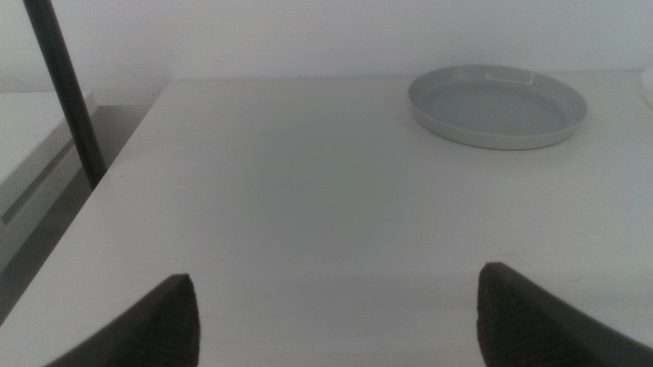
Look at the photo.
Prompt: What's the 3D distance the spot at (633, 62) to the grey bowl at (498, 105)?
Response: About 8.5 inches

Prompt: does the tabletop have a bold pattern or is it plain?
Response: it's plain and pale, with no bold pattern on it.

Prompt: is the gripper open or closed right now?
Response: it's open, with a wide gap between the two dark fingers.

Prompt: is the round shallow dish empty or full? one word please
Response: empty

